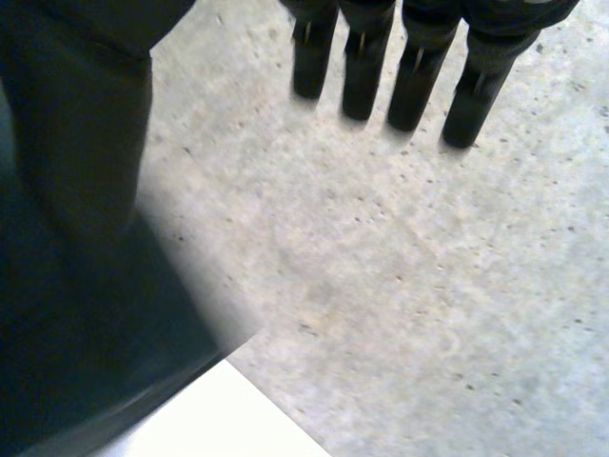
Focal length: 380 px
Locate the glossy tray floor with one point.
Not in frame.
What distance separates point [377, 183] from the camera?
501 millimeters.
